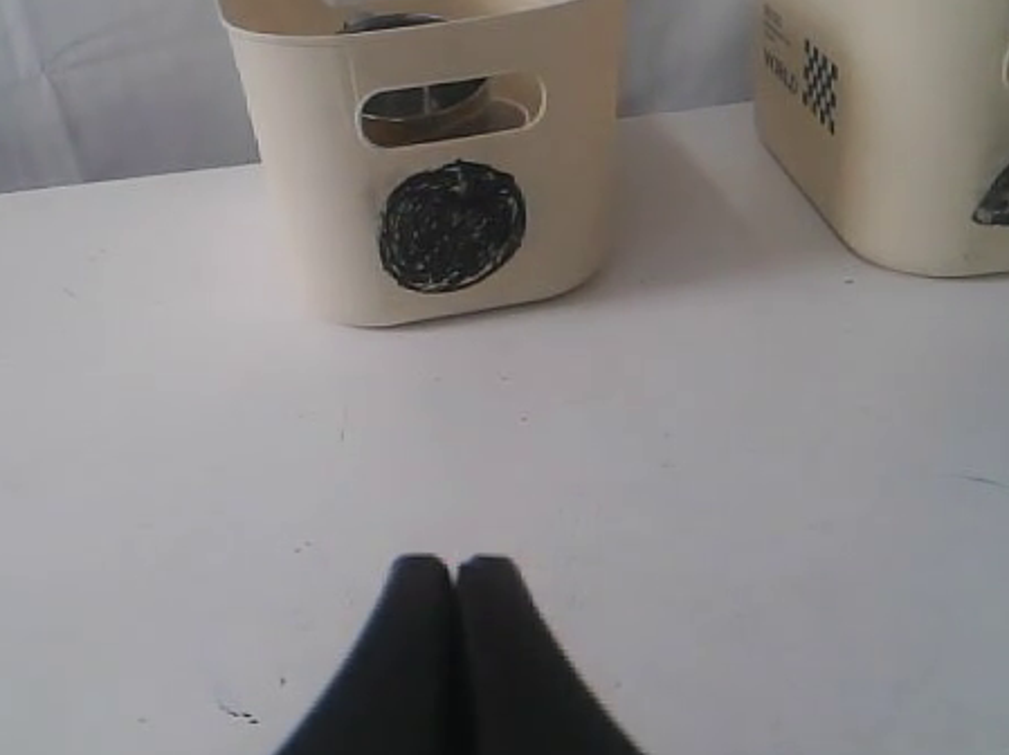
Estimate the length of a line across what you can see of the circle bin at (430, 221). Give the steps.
Physical size ≈ 15.8 cm
Opposite edges: (256, 134), (616, 82)
Apparent size = √((616 - 256)² + (134 - 82)²) = 364 px
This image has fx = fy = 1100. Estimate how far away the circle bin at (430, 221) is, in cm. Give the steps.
Depth = focal length × physical size / apparent size = 1100 × 15.8 / 364 = 47.7 cm
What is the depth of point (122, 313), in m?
0.564
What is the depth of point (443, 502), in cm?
41.4
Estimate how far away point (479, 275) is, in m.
0.510
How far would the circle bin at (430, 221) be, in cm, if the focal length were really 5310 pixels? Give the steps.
Depth = focal length × physical size / apparent size = 5310 × 15.8 / 364 = 230.5 cm
